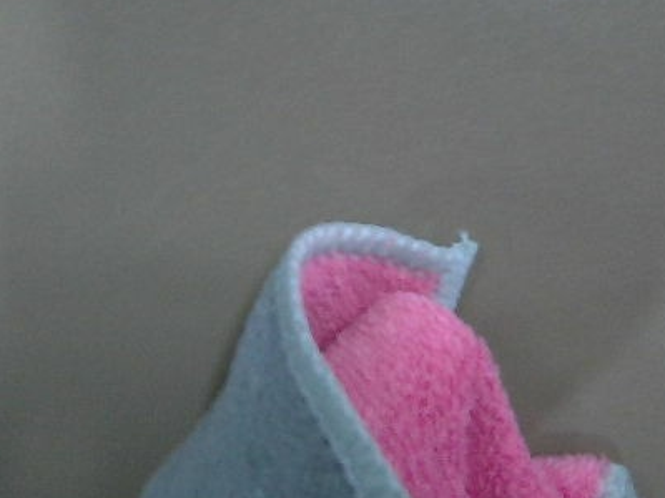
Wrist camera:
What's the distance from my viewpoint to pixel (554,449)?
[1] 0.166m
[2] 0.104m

1

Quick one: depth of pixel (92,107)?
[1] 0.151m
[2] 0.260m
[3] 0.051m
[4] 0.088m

1

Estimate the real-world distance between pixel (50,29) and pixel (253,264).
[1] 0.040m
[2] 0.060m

2

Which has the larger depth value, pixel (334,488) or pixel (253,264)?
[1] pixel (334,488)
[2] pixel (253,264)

2

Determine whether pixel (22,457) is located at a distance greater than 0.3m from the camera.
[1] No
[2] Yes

1

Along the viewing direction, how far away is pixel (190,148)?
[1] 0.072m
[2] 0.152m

2

